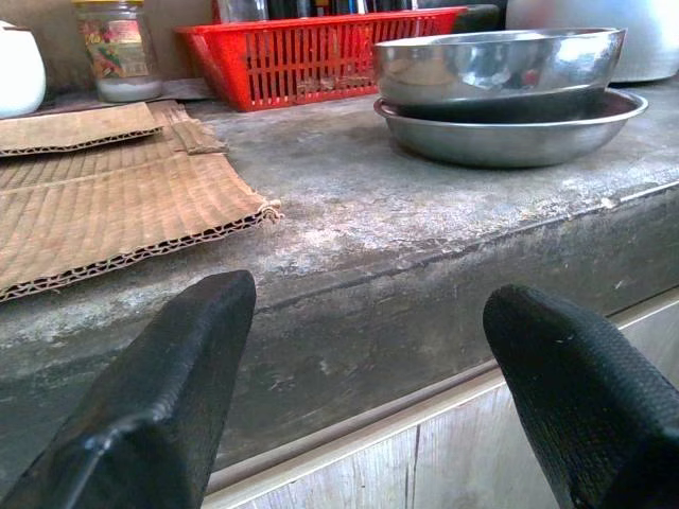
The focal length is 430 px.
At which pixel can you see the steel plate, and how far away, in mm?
(508, 138), 217 mm

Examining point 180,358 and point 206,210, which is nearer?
point 180,358

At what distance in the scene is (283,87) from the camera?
1.466 ft

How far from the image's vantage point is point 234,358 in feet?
0.295

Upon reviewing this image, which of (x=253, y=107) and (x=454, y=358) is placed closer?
(x=454, y=358)

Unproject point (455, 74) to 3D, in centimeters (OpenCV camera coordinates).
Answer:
(5.9, -9.3, 22.3)

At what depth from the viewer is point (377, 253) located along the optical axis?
6.64 inches

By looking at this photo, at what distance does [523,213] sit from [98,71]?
0.501 m

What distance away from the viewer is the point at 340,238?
0.181 metres

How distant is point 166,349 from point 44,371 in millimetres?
88

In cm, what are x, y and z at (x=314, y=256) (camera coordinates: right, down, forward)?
(-1.1, 0.1, 16.8)

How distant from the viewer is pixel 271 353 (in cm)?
15.5

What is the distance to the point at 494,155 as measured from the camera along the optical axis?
0.230 metres

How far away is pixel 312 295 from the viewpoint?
0.153 meters

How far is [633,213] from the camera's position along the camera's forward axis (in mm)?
211

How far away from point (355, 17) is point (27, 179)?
1.073 ft

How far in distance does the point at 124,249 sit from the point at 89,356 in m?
0.042

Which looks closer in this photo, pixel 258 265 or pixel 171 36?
pixel 258 265
